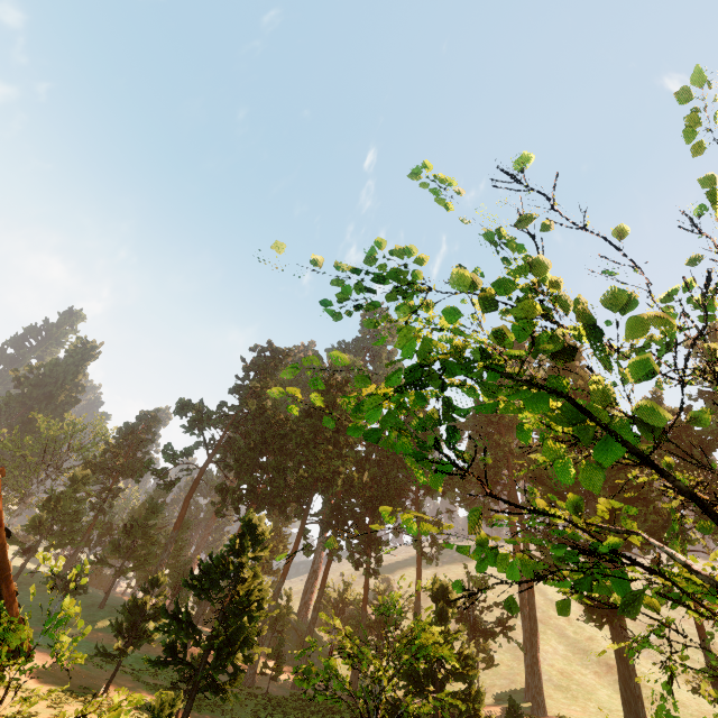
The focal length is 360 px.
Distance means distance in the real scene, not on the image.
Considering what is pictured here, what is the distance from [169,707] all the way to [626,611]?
35.0ft

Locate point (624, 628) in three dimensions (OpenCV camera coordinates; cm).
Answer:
(1875, 1907, 2538)

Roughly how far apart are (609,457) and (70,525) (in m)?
59.3

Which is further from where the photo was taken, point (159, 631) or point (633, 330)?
point (159, 631)

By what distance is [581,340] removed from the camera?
13.4ft

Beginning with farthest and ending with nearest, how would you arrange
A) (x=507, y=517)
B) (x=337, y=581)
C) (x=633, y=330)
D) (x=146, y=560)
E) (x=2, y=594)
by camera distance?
(x=337, y=581) → (x=146, y=560) → (x=2, y=594) → (x=507, y=517) → (x=633, y=330)

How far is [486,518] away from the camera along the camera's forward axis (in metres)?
37.6

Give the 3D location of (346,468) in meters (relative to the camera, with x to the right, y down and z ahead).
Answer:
(-1.33, 11.29, 37.06)

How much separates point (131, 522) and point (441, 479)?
49.9 m

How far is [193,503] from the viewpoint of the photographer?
3068 inches

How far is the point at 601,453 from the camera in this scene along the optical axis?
12.7 feet

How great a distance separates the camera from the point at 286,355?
53.9m

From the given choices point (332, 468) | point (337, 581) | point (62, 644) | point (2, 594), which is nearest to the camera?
point (62, 644)

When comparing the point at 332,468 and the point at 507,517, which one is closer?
the point at 507,517

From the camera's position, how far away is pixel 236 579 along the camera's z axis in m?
16.5

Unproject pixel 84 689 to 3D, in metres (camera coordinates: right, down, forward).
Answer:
(-15.81, 19.04, 20.69)

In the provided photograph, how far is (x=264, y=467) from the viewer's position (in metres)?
39.9

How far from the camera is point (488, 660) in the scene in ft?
107

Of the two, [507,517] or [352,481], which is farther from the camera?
[352,481]

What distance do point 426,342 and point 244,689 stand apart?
36771 millimetres

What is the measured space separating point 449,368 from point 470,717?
20489 mm

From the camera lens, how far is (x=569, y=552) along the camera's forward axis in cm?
438

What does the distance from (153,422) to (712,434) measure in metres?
65.6
